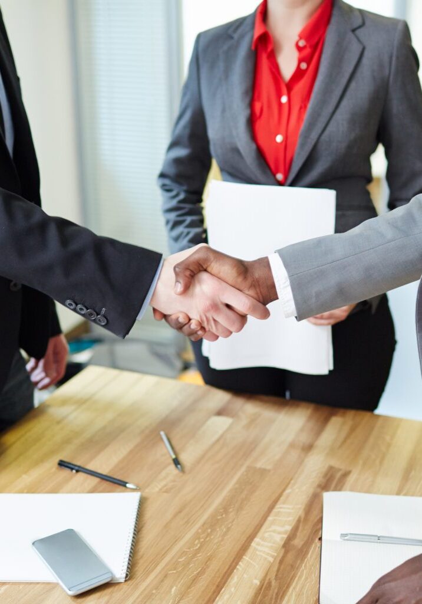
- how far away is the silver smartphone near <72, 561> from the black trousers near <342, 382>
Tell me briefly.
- Looks like 0.7 meters.
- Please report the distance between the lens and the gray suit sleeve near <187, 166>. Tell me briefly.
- Depth: 2.0 meters.
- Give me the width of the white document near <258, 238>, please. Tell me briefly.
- The white document near <258, 238>: about 0.2 meters.
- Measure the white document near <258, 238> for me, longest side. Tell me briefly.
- About 0.3 meters.
